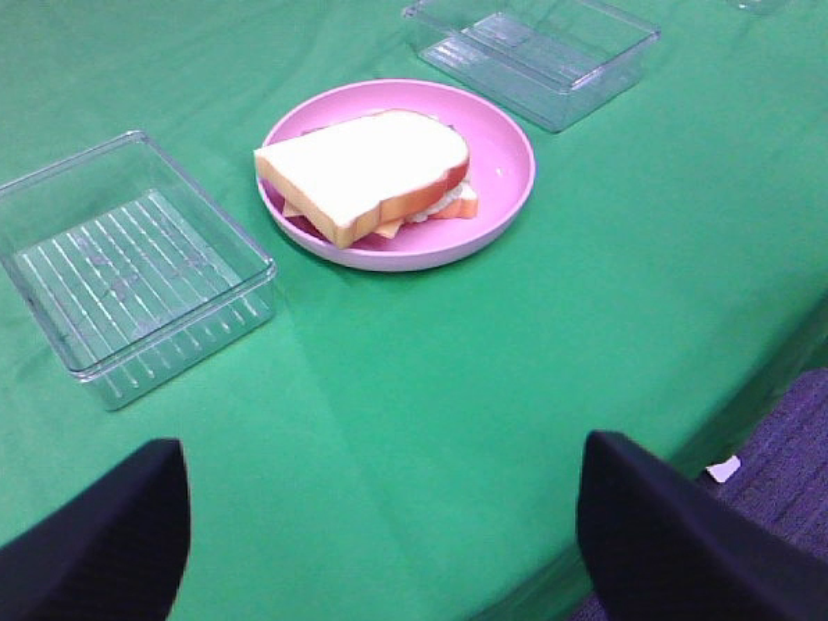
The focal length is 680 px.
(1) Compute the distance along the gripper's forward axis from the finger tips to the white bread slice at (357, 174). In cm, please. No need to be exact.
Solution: The white bread slice at (357, 174): 38 cm.
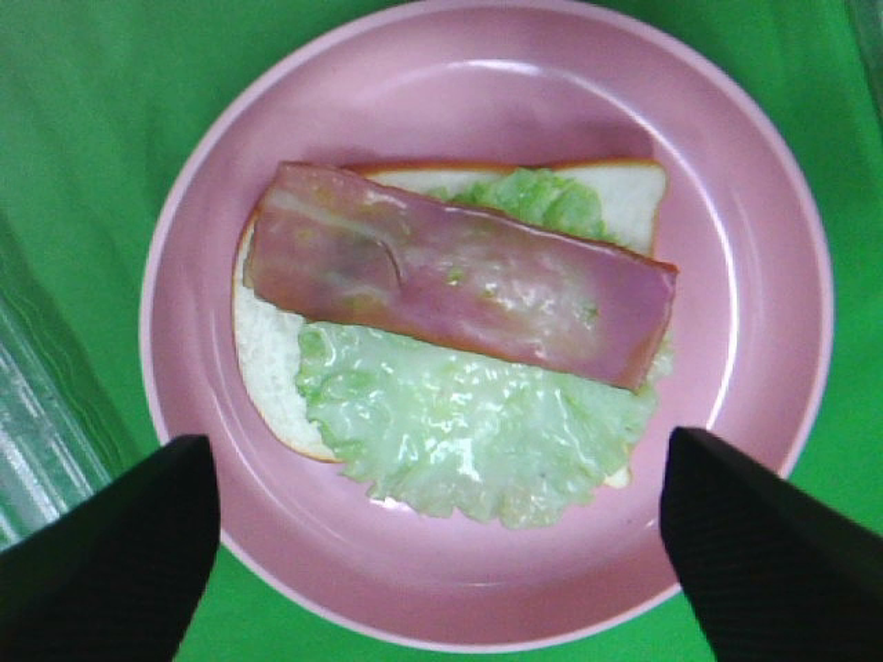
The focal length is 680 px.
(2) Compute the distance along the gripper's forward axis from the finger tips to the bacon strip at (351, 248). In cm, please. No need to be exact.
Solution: The bacon strip at (351, 248): 9 cm.
